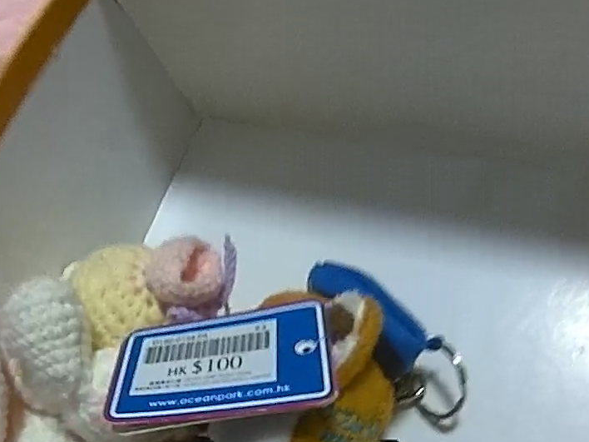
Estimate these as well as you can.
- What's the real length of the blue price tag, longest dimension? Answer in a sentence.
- I'd say 2.4 inches.
